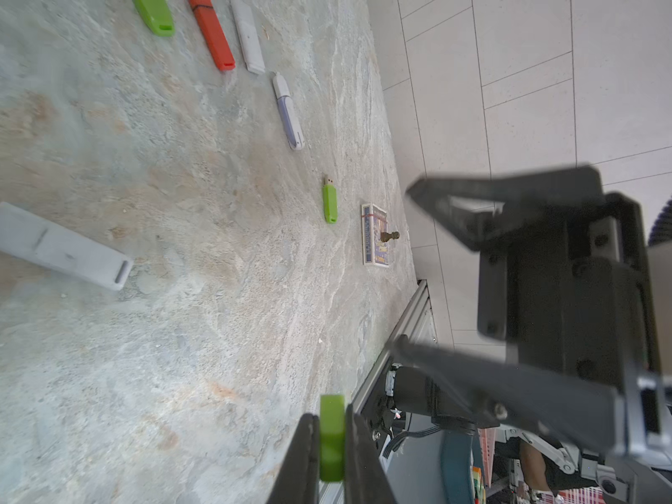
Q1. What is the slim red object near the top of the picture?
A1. A USB drive

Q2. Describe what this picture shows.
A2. A black robot gripper is over a marbled stone-look tabletop with several USB drives in green, red and white, and a small patterned rectangular item near the table's edge.

Q3. Compute the depth of the green usb drive seen at (332, 435) in camera coordinates. (in centimeters)
A3. ~7.8 cm

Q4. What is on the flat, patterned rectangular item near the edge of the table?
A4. A small brown knob-like piece

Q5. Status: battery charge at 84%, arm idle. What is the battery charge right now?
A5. The battery charge is 84%.

